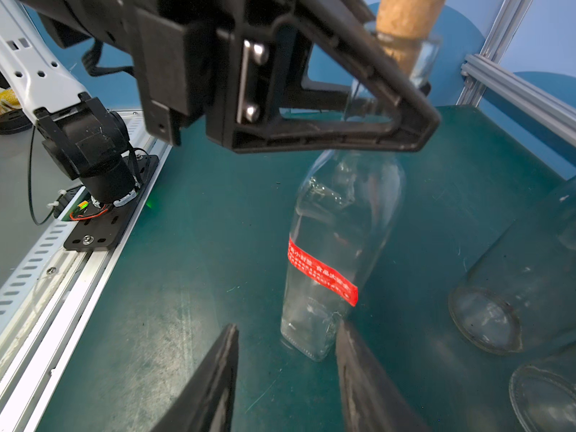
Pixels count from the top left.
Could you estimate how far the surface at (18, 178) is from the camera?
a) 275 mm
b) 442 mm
b)
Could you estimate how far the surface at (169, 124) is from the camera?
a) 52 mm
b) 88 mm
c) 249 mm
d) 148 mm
b)
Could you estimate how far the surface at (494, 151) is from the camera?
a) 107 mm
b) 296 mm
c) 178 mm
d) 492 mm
d)
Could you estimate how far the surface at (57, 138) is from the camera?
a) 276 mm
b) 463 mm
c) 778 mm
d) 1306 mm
a)
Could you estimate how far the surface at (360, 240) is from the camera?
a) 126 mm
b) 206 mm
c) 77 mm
a)
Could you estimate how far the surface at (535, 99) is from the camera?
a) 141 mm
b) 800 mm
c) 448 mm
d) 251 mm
c)
